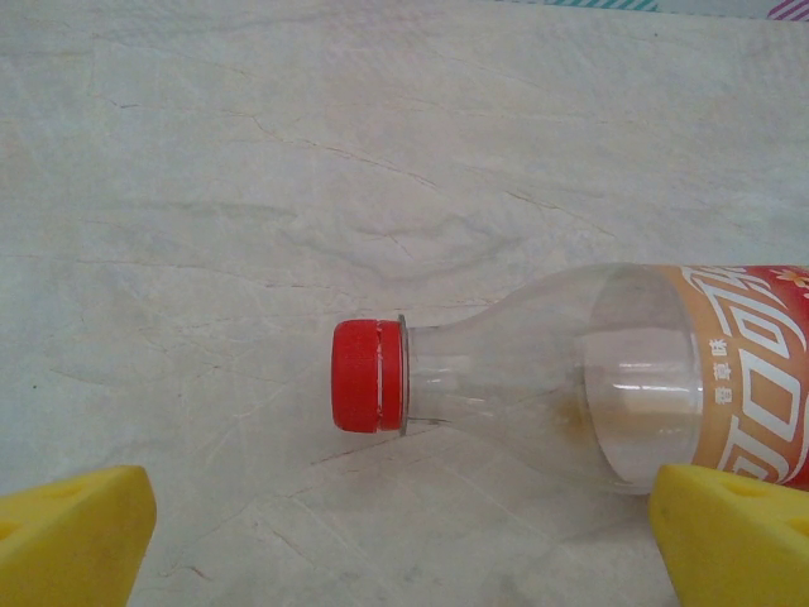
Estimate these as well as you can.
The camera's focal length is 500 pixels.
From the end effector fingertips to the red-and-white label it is 4 inches.
